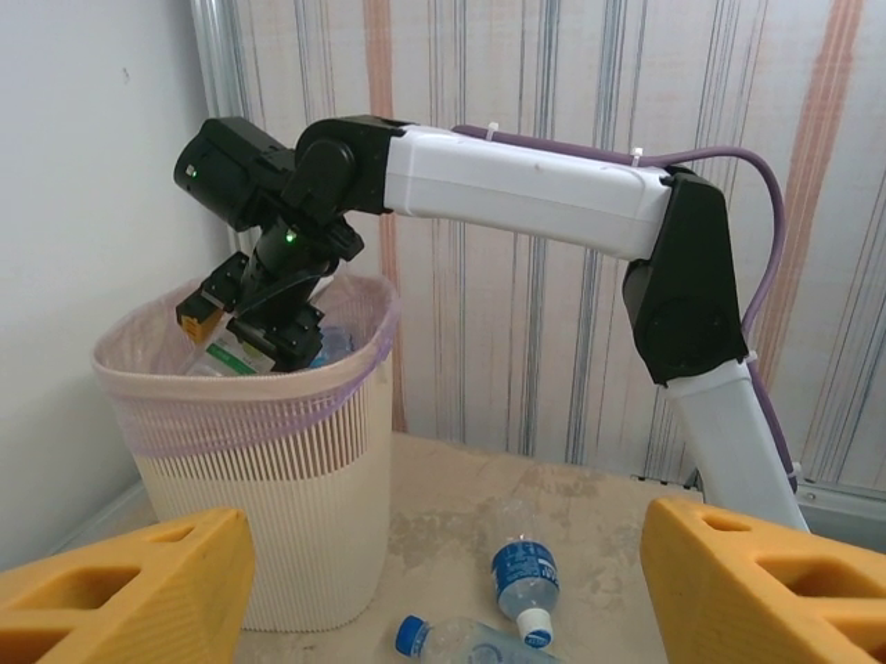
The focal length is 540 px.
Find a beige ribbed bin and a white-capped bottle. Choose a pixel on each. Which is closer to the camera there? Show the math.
Beige ribbed bin: at (291, 448), depth ≈ 43.0 cm
White-capped bottle: at (523, 567), depth ≈ 52.6 cm
Compare the depths: 43.0 < 52.6
Answer: beige ribbed bin
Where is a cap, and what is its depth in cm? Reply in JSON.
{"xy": [533, 623], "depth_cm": 49.1}
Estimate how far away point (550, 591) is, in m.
0.517
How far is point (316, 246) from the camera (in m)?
0.393
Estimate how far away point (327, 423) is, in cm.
43.2
